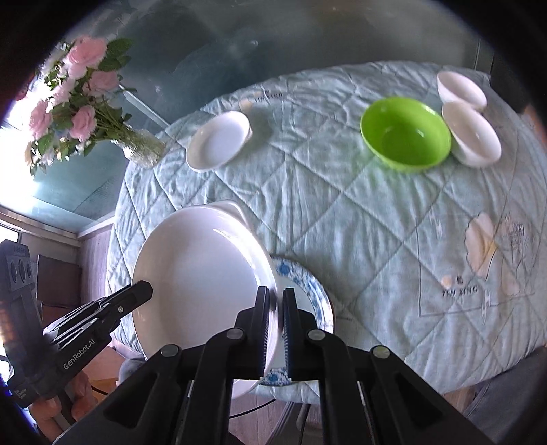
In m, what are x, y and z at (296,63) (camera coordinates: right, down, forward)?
(0.056, -0.471, 0.426)

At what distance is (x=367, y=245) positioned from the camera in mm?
239

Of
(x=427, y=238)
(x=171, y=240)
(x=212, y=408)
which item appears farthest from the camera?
(x=427, y=238)

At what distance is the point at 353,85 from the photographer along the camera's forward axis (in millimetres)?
295

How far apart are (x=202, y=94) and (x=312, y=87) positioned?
0.375 meters

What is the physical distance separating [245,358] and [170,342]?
130 millimetres

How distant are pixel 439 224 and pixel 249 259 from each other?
236 mm

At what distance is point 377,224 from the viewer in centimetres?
23.9

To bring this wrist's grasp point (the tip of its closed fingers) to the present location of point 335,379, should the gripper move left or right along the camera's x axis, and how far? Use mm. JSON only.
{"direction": "right", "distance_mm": 17}

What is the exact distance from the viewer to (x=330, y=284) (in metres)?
0.245

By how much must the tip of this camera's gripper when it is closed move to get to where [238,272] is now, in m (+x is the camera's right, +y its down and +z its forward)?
(-0.026, -0.012, 0.011)

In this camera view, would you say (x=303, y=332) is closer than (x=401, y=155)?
Yes

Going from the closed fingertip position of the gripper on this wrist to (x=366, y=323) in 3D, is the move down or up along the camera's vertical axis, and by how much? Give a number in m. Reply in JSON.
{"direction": "down", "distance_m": 0.066}

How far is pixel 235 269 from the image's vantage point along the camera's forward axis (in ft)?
0.463

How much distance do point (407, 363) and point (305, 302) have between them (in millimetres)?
156

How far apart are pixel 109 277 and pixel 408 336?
665mm

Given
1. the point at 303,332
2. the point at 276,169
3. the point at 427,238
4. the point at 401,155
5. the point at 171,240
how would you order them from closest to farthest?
the point at 303,332, the point at 171,240, the point at 427,238, the point at 401,155, the point at 276,169

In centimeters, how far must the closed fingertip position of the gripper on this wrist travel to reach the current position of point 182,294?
8.5

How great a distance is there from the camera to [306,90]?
331 millimetres

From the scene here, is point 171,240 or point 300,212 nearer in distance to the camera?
point 171,240

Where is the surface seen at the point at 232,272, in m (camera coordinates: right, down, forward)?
(-0.030, 0.025, 0.142)

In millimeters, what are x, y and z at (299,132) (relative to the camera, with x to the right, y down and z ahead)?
(40, -173, 318)

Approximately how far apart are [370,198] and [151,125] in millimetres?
660

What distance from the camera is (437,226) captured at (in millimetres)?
206

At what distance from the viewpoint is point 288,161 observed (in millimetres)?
312

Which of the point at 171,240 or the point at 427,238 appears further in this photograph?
the point at 427,238

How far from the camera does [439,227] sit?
204mm
